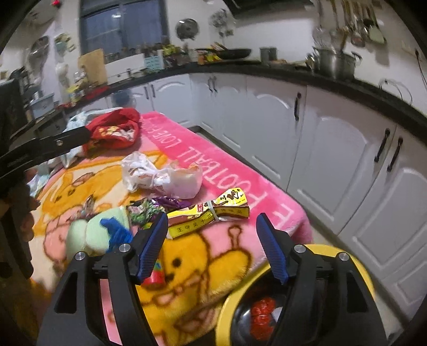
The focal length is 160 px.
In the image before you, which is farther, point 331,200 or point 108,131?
point 331,200

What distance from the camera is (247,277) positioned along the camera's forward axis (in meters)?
0.182

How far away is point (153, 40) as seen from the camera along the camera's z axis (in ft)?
4.611

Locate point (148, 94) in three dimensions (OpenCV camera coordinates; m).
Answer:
(-0.585, -0.730, 1.286)

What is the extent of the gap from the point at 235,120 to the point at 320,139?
63.1cm

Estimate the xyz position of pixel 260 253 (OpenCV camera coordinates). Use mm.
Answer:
(65, 105, 194)

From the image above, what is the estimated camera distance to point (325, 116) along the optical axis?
0.485 meters

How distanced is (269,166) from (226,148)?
1.761 ft

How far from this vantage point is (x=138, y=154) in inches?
12.00

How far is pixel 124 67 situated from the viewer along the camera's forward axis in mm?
1413

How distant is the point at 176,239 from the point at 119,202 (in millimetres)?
149

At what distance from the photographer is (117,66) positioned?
4.476ft

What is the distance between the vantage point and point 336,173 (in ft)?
1.715

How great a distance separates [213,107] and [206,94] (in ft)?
0.440

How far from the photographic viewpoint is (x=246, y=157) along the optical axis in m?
1.129

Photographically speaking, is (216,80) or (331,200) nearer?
(331,200)

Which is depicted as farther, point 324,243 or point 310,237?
point 324,243
